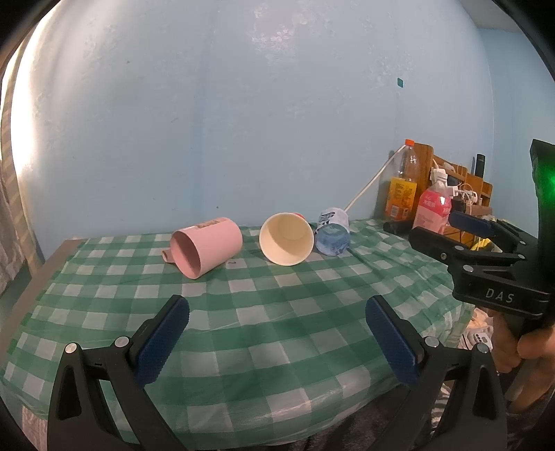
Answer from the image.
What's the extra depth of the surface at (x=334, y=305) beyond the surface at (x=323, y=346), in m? 0.064 m
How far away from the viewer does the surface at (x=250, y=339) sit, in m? 0.204 m
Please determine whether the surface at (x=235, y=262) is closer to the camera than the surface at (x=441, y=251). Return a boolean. False
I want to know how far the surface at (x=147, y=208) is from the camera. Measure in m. 0.392 m
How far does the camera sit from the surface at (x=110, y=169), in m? 0.326 m
